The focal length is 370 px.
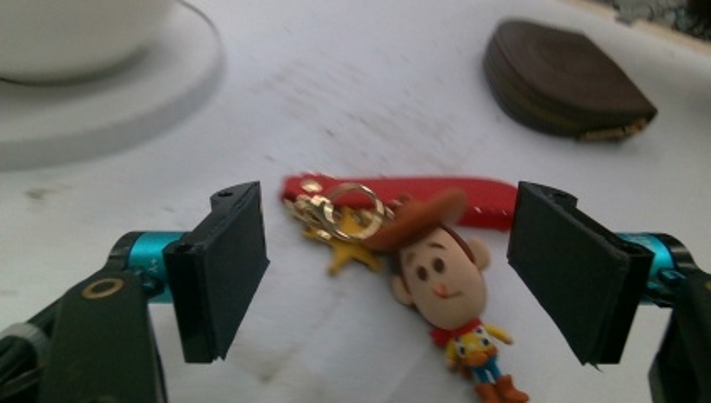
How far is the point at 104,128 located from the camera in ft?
0.525

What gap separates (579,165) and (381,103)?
0.400 feet

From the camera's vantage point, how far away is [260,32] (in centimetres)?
26.1

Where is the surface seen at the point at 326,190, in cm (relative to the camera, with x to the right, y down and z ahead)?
(-1.3, -0.5, 15.8)

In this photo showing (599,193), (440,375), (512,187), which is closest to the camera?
(440,375)

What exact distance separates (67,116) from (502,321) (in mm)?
202

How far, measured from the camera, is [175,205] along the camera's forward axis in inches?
5.95

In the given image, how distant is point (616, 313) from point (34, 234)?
181mm

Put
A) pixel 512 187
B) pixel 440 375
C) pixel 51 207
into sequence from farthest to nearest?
pixel 512 187 > pixel 51 207 > pixel 440 375

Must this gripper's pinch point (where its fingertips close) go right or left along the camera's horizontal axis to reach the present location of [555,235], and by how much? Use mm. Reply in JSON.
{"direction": "right", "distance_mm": 37}

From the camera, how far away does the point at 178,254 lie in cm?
6.6

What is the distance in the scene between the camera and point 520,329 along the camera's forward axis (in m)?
0.137

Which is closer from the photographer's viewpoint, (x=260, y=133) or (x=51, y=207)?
(x=51, y=207)

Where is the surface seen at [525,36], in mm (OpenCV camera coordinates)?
(117, -114, 249)

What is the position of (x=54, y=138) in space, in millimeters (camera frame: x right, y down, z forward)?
(-126, -26, 151)

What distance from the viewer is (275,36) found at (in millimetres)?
261

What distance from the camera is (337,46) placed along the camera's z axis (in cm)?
26.3

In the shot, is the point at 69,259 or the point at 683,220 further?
the point at 683,220

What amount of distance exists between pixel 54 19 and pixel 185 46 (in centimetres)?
7.9

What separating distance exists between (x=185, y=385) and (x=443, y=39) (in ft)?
0.966

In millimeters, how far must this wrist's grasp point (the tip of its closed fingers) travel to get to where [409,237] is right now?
25

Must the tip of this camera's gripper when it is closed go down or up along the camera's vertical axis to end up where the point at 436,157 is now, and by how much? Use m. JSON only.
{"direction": "up", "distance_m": 0.031}

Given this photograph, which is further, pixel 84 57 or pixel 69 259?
pixel 84 57

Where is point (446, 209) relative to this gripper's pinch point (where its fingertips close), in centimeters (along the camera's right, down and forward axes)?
(2.3, -0.5, 1.7)

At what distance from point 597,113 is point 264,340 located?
0.209 m

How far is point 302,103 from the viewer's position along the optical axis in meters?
0.211

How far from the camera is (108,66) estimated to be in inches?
7.05
